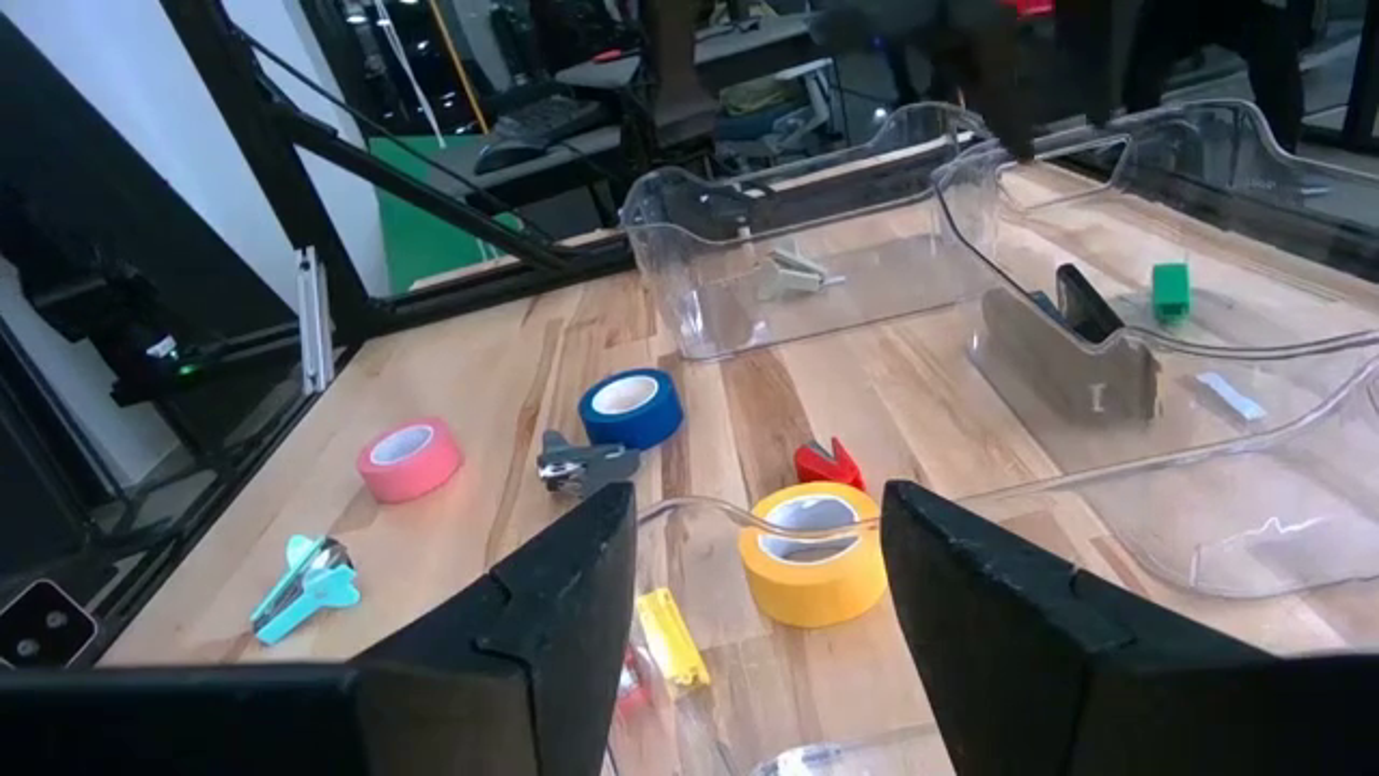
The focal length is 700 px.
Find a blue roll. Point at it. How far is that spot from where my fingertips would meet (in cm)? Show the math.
Where the fingertips would meet: pixel (771, 510), depth ≈ 10.9 cm
Blue roll: pixel (630, 406), depth ≈ 43.7 cm
Forward = object depth − fingertip depth = 43.7 − 10.9 = 32.8 cm
Right of the fingertips ≈ -5.6 cm
Down from the fingertips ≈ -0.9 cm
Distance = √(forward² + right² + down²) = √(32.8² + (-5.6)² + (-0.9)²) = 33.3 cm
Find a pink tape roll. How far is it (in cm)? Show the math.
Position in the image: (410, 460)
Opposite edges: (367, 482), (453, 439)
Size in pixels = √((453 − 367)² + (482 − 439)²) = 96 px
Physical size ≈ 5.8 cm
Distance from the camera = focal length × physical size / size in pixels = 700 × 5.8 / 96 = 42.3 cm
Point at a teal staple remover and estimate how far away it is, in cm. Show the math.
Position in the image: (313, 589)
Opposite edges: (264, 599), (347, 559)
Size in pixels = √((347 − 264)² + (599 − 559)²) = 92 px
Physical size ≈ 4.8 cm
Distance from the camera = focal length × physical size / size in pixels = 700 × 4.8 / 92 = 36.5 cm
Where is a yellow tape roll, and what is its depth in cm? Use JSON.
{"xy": [815, 580], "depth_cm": 26.6}
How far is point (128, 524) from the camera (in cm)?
258.2
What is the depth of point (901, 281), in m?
0.471
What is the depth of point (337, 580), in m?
0.357
